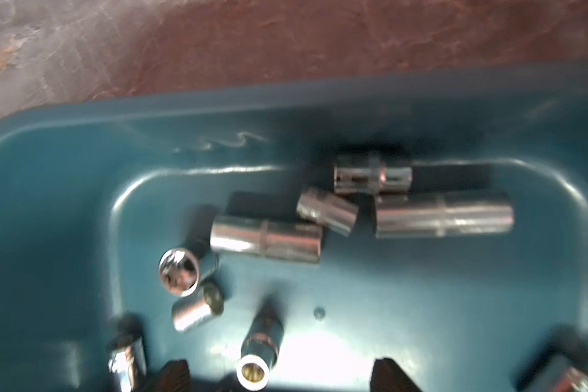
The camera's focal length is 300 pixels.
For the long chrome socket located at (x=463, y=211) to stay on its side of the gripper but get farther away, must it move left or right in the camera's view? Right
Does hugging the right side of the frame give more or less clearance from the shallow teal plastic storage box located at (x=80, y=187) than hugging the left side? More
